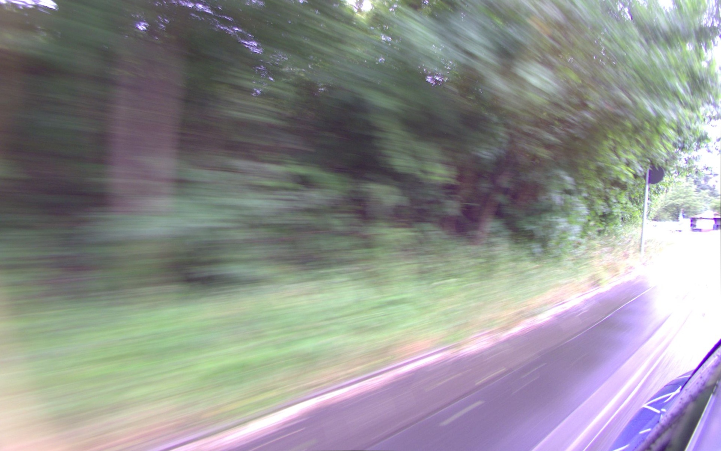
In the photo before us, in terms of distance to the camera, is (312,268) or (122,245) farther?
(312,268)

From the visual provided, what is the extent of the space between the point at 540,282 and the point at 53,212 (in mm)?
7162

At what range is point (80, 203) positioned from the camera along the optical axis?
15.9 feet

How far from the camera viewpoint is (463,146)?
5893mm

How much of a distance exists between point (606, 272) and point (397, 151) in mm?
5547

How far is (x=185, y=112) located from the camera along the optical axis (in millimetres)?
3685

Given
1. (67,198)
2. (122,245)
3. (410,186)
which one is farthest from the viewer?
(410,186)

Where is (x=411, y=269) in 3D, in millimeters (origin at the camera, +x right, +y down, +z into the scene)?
(911, 770, 6160)

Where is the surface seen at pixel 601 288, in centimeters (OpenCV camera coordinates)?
(484, 128, 736)

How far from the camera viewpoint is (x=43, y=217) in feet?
14.5

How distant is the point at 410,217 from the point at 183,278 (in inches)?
240

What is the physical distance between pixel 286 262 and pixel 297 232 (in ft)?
1.59

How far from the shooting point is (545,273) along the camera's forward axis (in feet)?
22.3

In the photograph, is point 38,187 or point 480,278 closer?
point 38,187

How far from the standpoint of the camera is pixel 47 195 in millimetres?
4588

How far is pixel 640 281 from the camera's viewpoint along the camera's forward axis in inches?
332

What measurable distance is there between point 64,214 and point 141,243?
225cm

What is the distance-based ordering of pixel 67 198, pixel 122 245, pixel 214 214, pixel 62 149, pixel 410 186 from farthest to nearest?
pixel 410 186
pixel 67 198
pixel 62 149
pixel 214 214
pixel 122 245

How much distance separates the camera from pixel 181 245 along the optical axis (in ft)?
12.3

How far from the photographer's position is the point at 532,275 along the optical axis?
6377mm

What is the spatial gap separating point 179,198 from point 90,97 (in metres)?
1.09

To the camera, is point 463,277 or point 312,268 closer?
point 312,268

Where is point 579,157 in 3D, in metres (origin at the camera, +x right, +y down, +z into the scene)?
(4.94, -1.35, 8.22)
